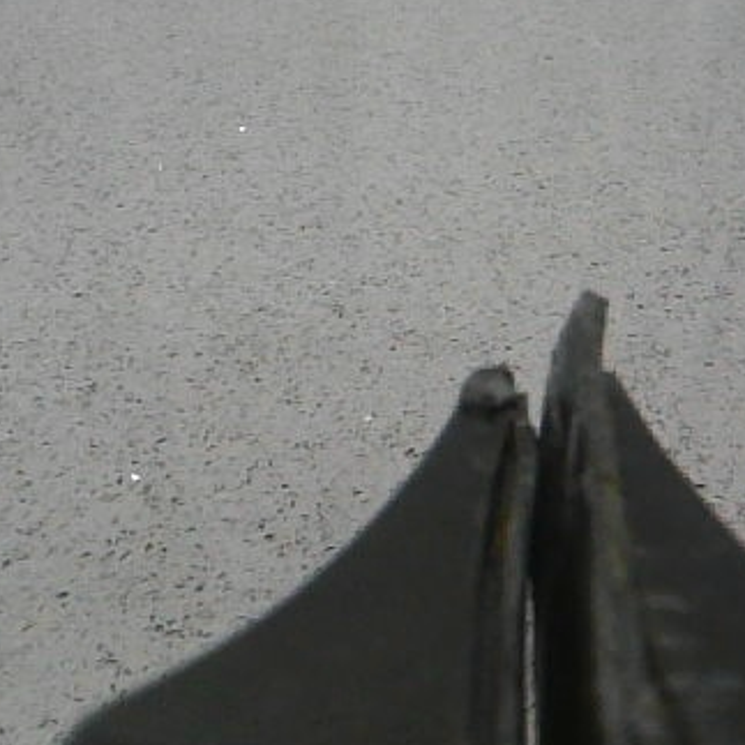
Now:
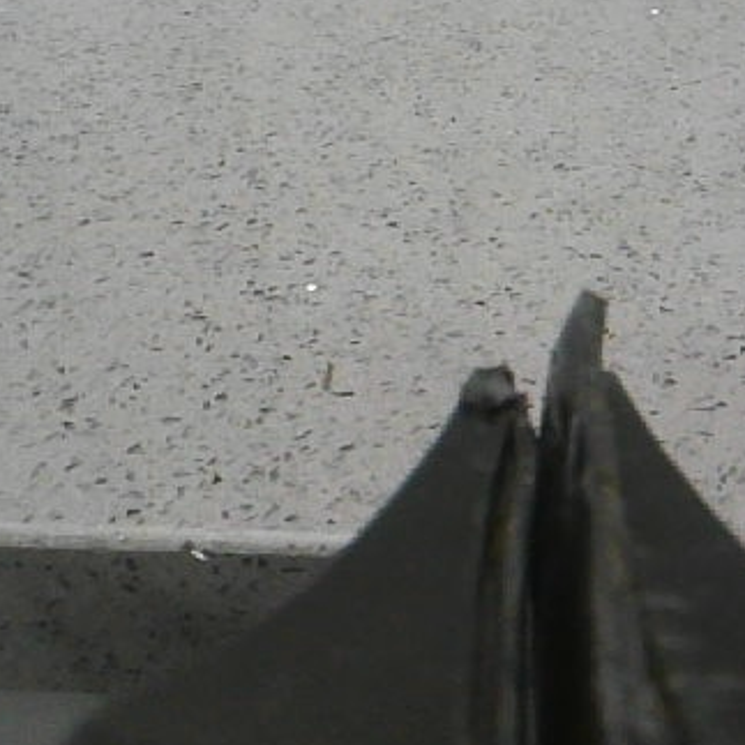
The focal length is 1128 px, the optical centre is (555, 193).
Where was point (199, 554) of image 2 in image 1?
out of view
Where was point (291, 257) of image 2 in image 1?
[187, 584]
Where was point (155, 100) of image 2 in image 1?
[58, 409]
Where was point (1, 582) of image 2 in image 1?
out of view
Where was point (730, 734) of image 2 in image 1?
on the gripper
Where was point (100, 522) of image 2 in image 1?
out of view
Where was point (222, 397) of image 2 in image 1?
out of view
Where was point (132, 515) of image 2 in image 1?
out of view
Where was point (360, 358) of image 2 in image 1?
hidden
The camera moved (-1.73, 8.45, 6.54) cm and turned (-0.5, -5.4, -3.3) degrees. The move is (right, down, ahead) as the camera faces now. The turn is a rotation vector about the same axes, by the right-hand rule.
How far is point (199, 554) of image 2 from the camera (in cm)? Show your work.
In image 1: out of view, so can't triangulate
Depth ≈ 18.2 cm
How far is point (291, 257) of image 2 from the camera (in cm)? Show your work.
In image 1: (187, 584)
Lens distortion: small
Without the rotation = (187, 584) rotated by (0.5, 5.4, 3.3) degrees = (282, 545)
Parallax in y = 545 − 257 = 288 px
Pixels from centre = 545 − 193 = 352 px
Depth = (focal length × move down − pixels from centre × move ahead) ÷ parallax = (1128 × 8.45 − 352 × 6.54) ÷ 288 = (9531.6 − 2302.08) ÷ 288 = 7229.52 ÷ 288 = 25.1 cm
